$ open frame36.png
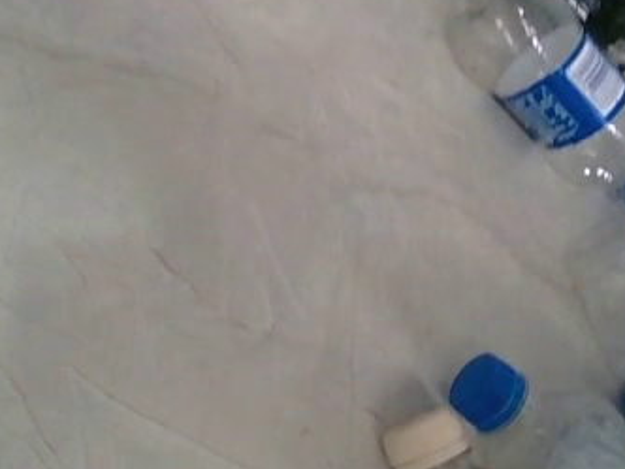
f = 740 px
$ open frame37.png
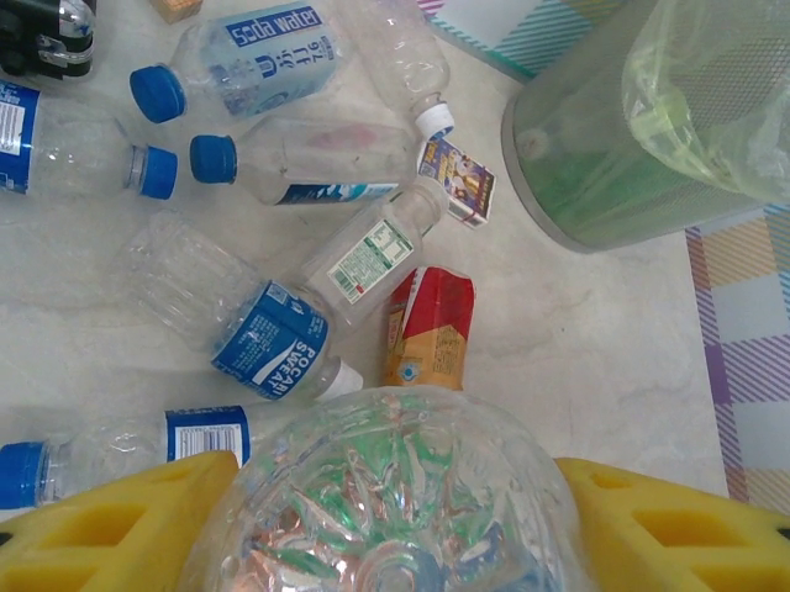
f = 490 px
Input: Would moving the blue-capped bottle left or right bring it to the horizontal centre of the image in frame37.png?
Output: Right
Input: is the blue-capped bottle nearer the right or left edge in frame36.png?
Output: Right
